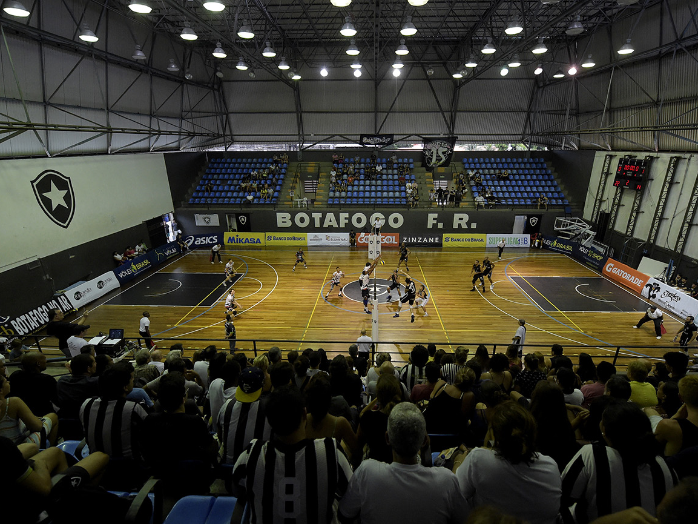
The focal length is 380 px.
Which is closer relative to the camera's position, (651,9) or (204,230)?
(651,9)

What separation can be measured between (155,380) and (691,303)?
757 inches

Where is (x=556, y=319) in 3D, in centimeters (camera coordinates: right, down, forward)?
(863, 238, 1553)

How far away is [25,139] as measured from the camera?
1625cm

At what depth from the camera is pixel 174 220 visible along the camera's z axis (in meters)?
28.2

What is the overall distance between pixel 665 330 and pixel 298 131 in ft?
90.0

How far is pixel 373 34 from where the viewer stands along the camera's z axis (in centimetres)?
2202

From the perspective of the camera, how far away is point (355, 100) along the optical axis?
30460 mm

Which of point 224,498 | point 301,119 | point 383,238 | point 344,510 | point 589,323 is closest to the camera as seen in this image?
point 344,510

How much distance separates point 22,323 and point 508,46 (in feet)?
98.9

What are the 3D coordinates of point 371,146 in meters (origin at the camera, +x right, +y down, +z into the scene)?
(1.84, -9.36, 30.65)

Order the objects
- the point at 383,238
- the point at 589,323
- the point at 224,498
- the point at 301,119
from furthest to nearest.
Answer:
the point at 301,119 → the point at 383,238 → the point at 589,323 → the point at 224,498

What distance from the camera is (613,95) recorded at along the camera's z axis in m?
22.3

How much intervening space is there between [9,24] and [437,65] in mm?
25405

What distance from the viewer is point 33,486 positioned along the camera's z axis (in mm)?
2330

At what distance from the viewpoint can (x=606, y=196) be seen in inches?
943

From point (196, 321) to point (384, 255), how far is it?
507 inches

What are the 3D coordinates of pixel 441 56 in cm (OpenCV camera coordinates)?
(706, -1561, 2858)

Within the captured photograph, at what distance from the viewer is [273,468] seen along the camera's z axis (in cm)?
238

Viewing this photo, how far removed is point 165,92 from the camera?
25042 mm

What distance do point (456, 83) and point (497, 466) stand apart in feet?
104

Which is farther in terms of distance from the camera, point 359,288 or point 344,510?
point 359,288

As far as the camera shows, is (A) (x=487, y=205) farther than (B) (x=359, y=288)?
Yes
